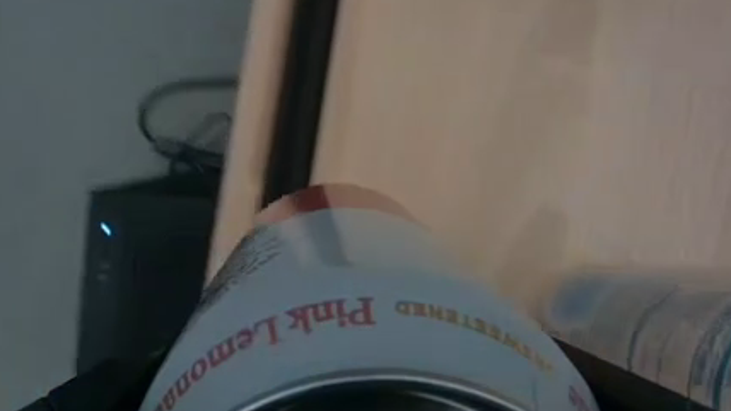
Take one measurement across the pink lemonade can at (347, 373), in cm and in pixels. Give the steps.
Actual span ≈ 5.5 cm
Edges: (157, 373), (578, 373)
Span in pixels = 578 − 157 = 421 px
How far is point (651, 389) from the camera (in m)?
0.08
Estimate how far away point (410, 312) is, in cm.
6.7
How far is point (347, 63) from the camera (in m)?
0.22
